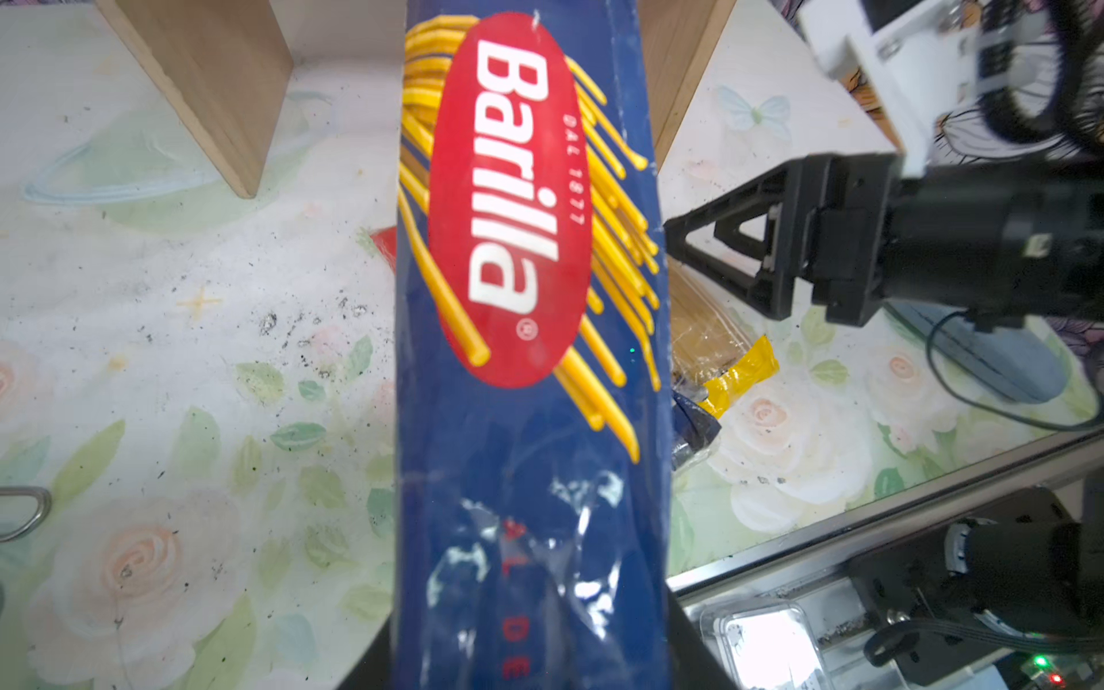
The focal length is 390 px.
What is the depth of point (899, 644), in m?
0.253
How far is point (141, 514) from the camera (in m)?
0.253
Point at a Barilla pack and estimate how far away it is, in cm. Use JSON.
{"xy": [535, 322], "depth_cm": 6.6}
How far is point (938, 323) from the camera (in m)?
0.360
